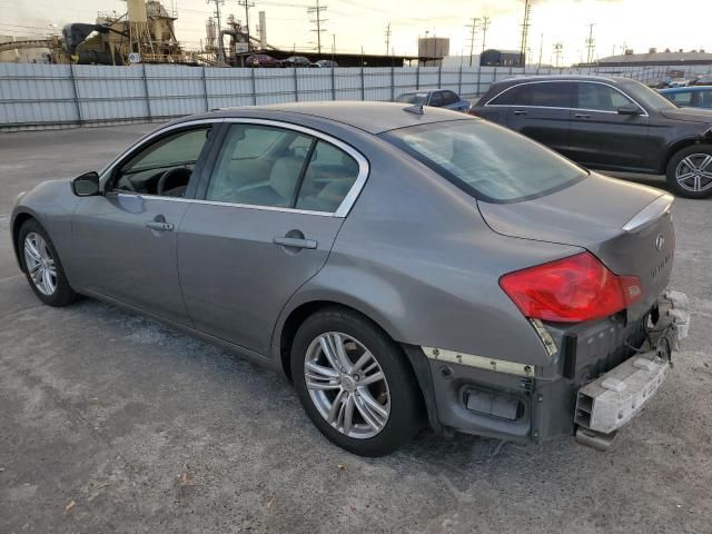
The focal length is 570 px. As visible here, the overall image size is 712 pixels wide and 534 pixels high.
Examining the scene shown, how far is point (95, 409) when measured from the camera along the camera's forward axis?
3.11m

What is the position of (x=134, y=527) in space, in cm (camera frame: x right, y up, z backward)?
(-89, -105, -229)

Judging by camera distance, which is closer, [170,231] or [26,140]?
[170,231]

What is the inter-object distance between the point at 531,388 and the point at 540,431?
0.18m

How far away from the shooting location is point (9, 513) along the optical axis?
93.5 inches

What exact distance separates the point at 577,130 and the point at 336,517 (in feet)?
26.1

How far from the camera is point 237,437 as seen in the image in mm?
2863

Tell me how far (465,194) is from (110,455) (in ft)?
6.77

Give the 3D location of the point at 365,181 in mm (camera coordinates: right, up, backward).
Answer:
(43, 385, -2580)

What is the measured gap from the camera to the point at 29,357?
3.74m

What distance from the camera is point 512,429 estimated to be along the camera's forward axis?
220 centimetres

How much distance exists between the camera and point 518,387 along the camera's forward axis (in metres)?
2.12

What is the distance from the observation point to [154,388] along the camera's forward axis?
10.9ft

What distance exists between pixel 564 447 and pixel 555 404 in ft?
2.44

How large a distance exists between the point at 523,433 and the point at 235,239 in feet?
5.45

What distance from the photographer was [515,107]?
9383 millimetres

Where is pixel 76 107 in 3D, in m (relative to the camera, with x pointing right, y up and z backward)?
(-11.12, 6.35, -22.66)

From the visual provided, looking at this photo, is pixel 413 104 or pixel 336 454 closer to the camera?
pixel 336 454

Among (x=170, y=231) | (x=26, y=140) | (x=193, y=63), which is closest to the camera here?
(x=170, y=231)

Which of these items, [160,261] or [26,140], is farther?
[26,140]

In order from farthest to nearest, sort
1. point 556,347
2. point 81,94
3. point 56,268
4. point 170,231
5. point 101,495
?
point 81,94 → point 56,268 → point 170,231 → point 101,495 → point 556,347

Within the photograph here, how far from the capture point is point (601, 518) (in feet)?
7.43

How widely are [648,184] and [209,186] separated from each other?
8.41 meters
